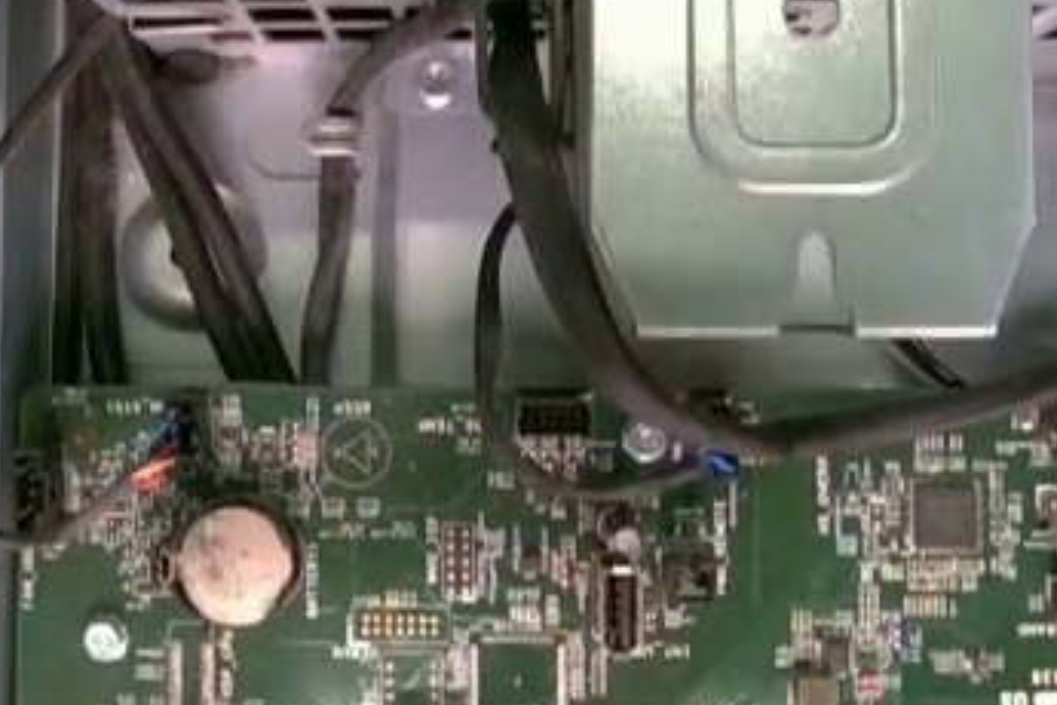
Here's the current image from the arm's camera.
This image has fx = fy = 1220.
Left or right: which way does the green motherboard seen at [935, 562] travel to reach the round coin battery in this shot? Answer: left
Hey, quick question: would the round coin battery be narrow enough for the gripper if the fingers open to 39 millimeters? Answer: yes
